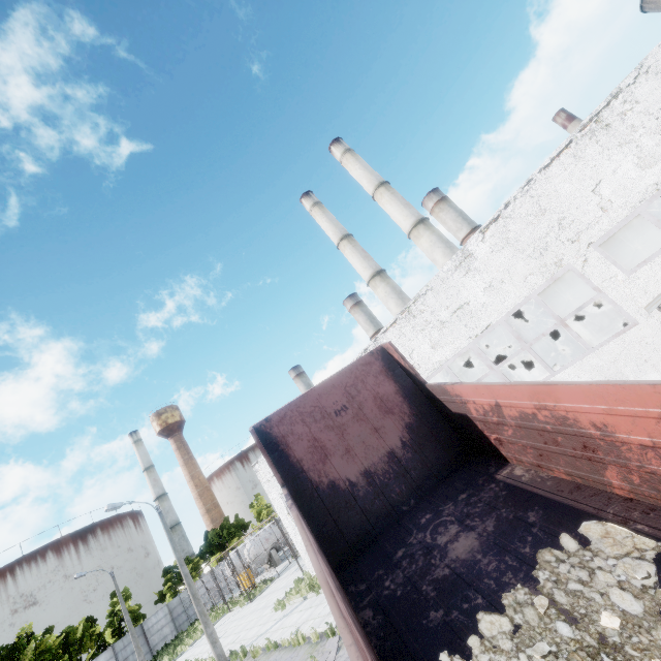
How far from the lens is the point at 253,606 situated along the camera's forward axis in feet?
84.5

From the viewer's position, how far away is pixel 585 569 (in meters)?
3.01

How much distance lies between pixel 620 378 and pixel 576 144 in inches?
276

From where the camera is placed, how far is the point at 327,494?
212 inches

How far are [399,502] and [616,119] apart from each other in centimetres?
1154

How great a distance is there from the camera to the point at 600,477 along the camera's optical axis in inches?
144

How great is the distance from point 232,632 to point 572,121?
106592 mm

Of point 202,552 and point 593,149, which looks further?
point 202,552

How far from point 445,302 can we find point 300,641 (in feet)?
47.0

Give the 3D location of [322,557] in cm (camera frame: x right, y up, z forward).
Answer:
(-9, -269, 393)

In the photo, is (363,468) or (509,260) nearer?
(363,468)

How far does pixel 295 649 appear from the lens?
510 inches

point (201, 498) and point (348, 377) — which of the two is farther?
point (201, 498)

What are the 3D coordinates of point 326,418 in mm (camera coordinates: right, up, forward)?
(-66, -1603, 6000)

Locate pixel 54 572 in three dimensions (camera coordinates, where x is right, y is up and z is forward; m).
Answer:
(-65.83, -57.71, 78.75)

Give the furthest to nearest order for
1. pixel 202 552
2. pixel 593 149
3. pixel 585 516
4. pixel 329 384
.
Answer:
pixel 202 552 → pixel 593 149 → pixel 329 384 → pixel 585 516

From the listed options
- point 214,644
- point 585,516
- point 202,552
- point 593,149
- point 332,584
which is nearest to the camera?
point 332,584

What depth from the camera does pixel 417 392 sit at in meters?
6.29

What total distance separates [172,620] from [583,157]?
56.2m

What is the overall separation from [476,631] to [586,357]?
9.93 m

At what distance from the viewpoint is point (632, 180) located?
905cm

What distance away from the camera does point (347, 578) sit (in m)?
4.58

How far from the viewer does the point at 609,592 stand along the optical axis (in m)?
2.74
